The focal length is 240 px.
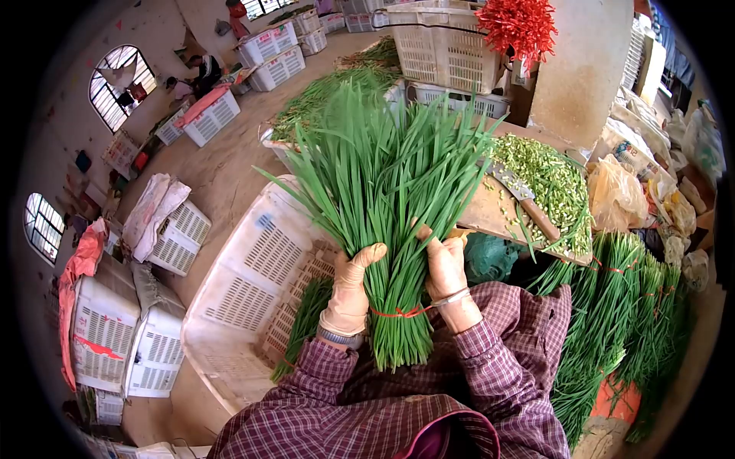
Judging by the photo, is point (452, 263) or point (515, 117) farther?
point (515, 117)

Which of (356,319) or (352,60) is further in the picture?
(352,60)

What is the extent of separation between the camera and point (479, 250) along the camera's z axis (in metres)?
0.578

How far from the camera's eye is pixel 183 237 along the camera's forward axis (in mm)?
980

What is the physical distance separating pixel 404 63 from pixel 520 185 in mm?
703

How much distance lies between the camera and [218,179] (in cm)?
142.2

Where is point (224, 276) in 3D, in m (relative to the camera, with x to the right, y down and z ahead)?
(-0.477, 0.146, 0.637)

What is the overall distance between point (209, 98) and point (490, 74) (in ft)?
7.747

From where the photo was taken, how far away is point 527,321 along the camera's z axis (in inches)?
14.54

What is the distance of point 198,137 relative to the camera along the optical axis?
5.752ft

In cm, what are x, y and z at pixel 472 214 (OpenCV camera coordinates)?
(21.4, -3.6, 48.0)

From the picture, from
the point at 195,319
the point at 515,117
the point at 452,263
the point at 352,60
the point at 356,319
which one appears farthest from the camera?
the point at 352,60

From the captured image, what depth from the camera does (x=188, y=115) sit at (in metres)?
1.618

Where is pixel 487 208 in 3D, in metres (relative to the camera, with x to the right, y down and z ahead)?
(0.252, -0.049, 0.482)

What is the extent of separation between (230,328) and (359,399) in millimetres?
592

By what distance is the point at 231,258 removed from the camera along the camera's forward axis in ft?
2.107

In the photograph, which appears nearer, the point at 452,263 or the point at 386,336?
the point at 452,263

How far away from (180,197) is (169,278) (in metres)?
0.569

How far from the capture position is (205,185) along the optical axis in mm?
1432

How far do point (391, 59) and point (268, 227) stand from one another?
1.099 m

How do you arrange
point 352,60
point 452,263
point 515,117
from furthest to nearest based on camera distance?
point 352,60
point 515,117
point 452,263

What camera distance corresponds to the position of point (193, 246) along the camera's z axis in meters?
1.056

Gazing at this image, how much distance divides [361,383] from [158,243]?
1.185 metres
